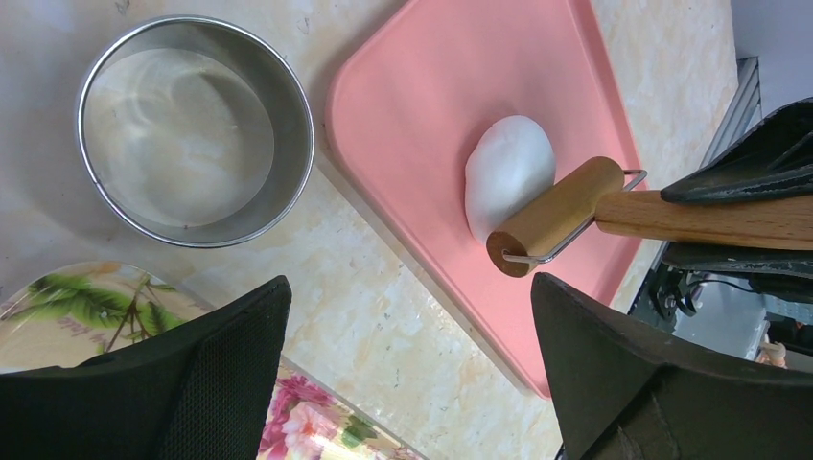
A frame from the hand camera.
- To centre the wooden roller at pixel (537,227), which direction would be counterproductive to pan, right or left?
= left
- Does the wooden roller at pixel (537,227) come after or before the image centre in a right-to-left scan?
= before
